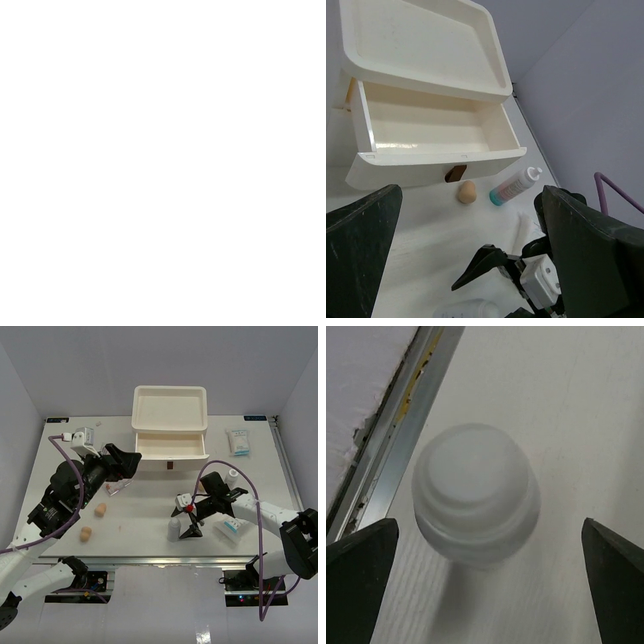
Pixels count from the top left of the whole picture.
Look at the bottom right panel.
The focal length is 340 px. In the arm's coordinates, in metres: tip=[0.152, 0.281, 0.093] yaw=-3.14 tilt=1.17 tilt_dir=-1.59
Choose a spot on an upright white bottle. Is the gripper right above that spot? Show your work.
Upright white bottle: pixel (477, 495)
Where the gripper would land: (487, 548)
Error right in the image ≈ -0.007 m
Error up in the image ≈ 0.036 m
Image right, in the arm's axes = (cos(yaw), sin(yaw)) = (cos(-3.14), sin(-3.14)) = (-1.000, -0.002)
Image up, in the arm's axes = (-sin(yaw), cos(yaw)) = (0.002, -1.000)
Move = error right × image right + error up × image up = -0.007 × (-1.000, -0.002) + 0.036 × (0.002, -1.000) = (0.007, -0.036) m
Target = tip + move = (0.152, 0.281) + (0.007, -0.036) = (0.159, 0.245) m
Distance to move = √(0.007² + (-0.036)²) = 0.037 m
Lined up (within 0.02 m)? 0.037 ≥ 0.02, so no
